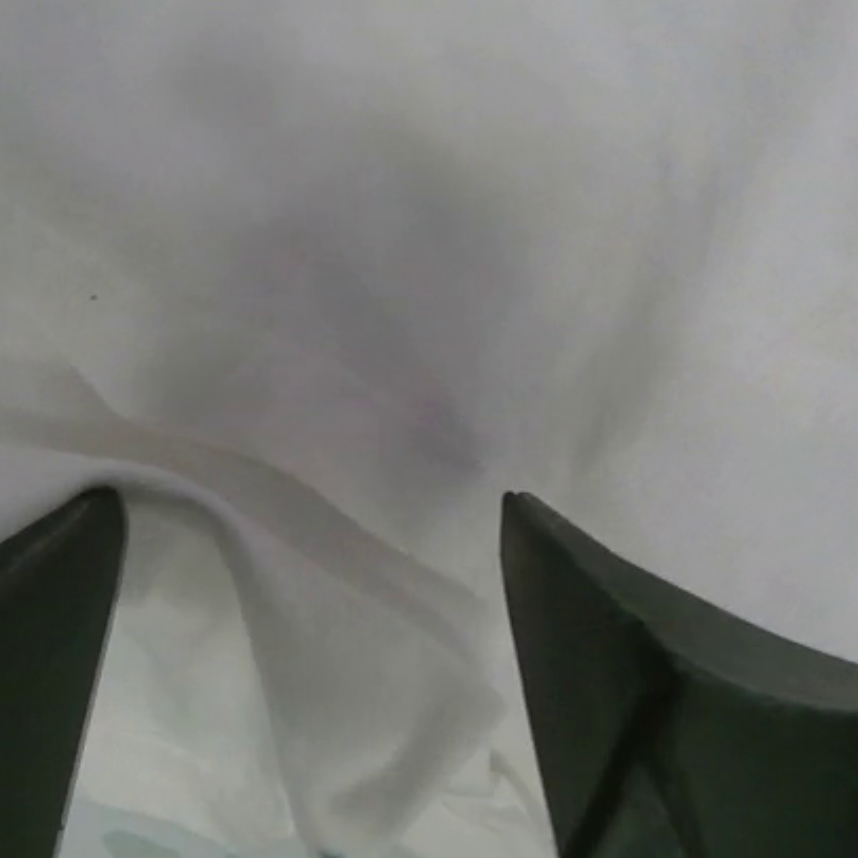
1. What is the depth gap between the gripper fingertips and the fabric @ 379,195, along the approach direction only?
4.8 centimeters.
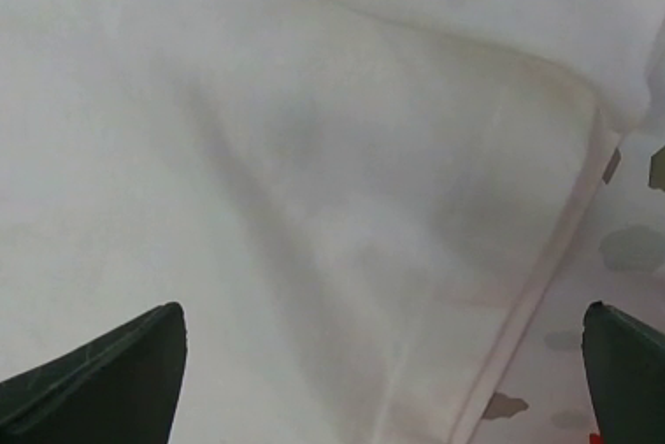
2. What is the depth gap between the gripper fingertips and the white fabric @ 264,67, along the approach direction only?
8.2 centimeters.
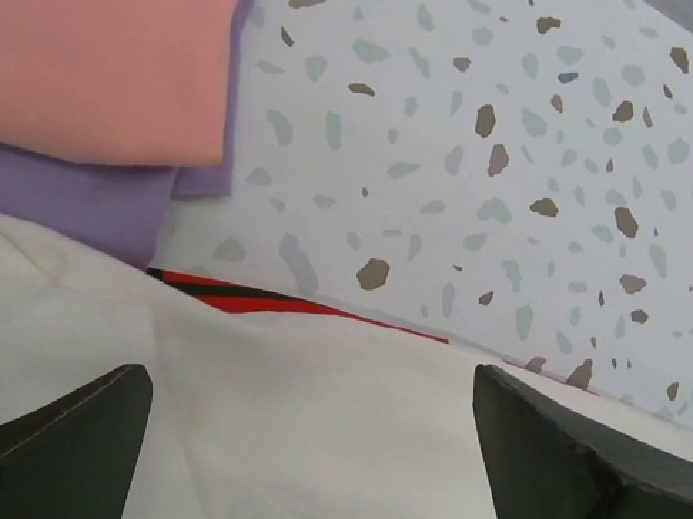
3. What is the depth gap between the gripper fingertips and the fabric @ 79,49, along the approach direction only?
11.1 centimeters.
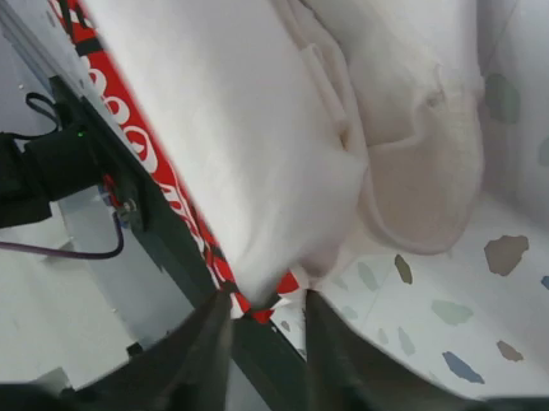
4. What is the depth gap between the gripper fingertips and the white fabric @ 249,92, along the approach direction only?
3.7 centimeters.
